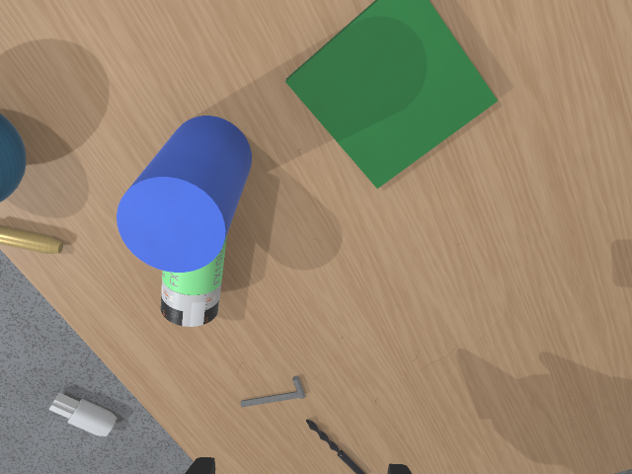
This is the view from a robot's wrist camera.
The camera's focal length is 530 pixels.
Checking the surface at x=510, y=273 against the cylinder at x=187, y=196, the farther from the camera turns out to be the surface at x=510, y=273.
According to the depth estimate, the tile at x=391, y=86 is 25.4 cm from the camera.
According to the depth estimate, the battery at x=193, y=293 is 28.7 cm from the camera.
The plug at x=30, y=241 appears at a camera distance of 30.0 cm.
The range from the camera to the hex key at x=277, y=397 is 36.3 cm.
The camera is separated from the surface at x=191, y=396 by 37.0 cm.
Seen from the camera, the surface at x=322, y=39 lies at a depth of 25.2 cm.
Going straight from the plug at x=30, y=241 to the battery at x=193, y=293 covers 10.0 cm.
